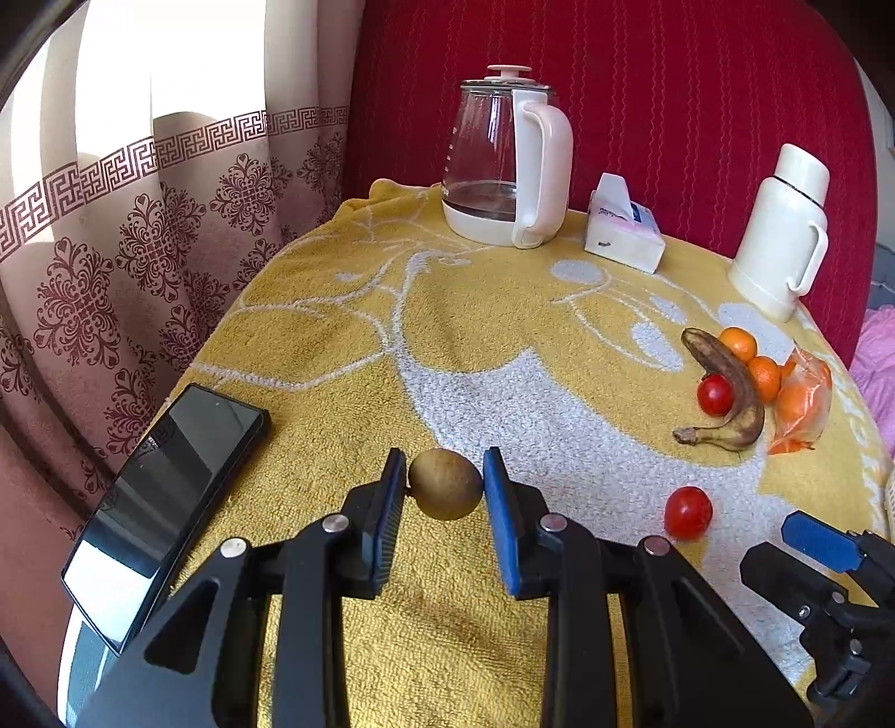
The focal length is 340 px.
With pixel columns counted from the left edge, is the phone's column minus the centre column positive or negative? Answer: negative
Which is nearer to bumping into the top border of the picture: the small brown kiwi-like fruit at pixel (444, 484) or the tissue pack? Answer: the tissue pack
After a horizontal flip of the picture, which one should I tell a viewer is the leftmost, the small brown kiwi-like fruit at pixel (444, 484) or the phone? Answer: the small brown kiwi-like fruit
Assuming identical actual sizes, which would cover fewer pixels: the phone or the tissue pack? Answer: the tissue pack
Would the tissue pack appear on the right or left if this photo were shown mirrored? Answer: left
If a sideways scanning beam hits the tissue pack after the small brown kiwi-like fruit at pixel (444, 484), is it travelling toward the right or left? Answer: right
